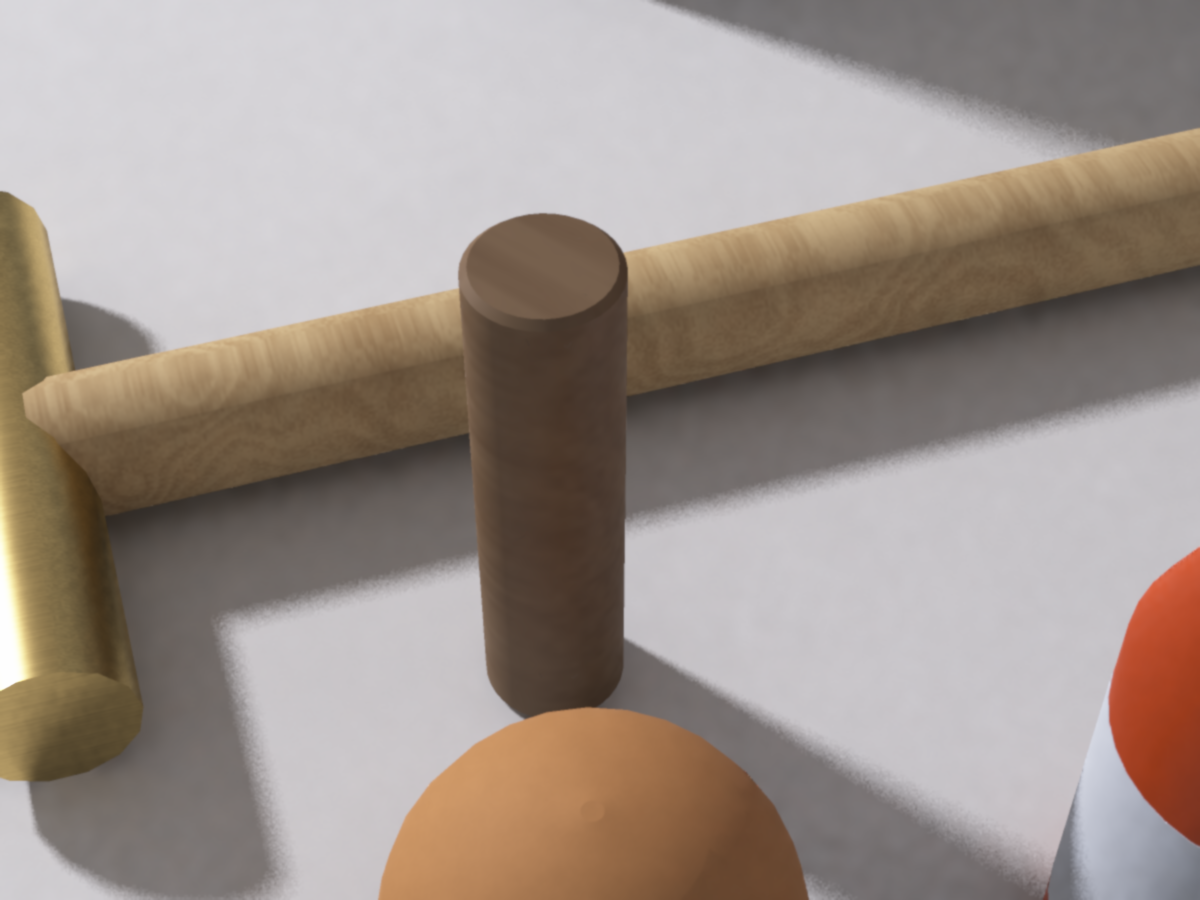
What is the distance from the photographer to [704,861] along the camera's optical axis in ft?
0.837

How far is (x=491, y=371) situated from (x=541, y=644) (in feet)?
0.188

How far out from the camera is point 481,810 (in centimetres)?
25.9

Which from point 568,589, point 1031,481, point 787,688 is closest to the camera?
point 568,589

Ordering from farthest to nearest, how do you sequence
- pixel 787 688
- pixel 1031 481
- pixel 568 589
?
pixel 1031 481 > pixel 787 688 > pixel 568 589

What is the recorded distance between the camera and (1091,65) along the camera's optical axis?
43.9 cm

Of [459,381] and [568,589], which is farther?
[459,381]

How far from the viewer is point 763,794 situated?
27.5 cm

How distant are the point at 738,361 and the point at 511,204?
68mm

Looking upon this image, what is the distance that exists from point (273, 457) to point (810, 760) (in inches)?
3.98

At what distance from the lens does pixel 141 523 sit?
359mm

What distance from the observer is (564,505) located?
292mm

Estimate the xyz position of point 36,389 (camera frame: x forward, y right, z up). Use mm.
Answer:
(345, -92, 10)

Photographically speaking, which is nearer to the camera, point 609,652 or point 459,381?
point 609,652

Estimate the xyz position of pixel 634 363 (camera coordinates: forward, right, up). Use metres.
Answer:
(0.361, 0.006, 0.015)

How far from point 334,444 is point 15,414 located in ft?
0.169

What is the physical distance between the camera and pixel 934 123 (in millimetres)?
427

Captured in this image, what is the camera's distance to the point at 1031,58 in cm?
44.1

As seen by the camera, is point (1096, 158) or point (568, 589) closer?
point (568, 589)

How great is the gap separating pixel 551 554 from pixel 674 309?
0.243ft

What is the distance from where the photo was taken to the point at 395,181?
0.416 meters

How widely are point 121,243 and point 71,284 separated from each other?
14mm

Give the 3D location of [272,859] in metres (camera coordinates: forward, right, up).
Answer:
(0.316, -0.049, -0.061)
